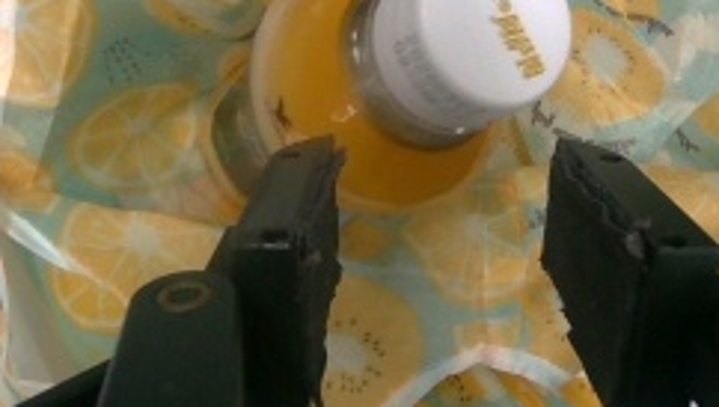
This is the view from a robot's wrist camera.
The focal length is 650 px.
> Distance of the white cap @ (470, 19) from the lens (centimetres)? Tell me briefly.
From the viewpoint of this photo, the white cap @ (470, 19) is 10.0 cm away.
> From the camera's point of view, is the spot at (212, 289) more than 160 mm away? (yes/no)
no
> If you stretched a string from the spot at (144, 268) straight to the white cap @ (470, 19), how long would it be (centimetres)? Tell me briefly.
distance from the spot at (144, 268) to the white cap @ (470, 19) is roughly 12.7 cm
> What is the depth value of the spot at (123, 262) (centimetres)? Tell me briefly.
The spot at (123, 262) sits 18.8 cm from the camera.
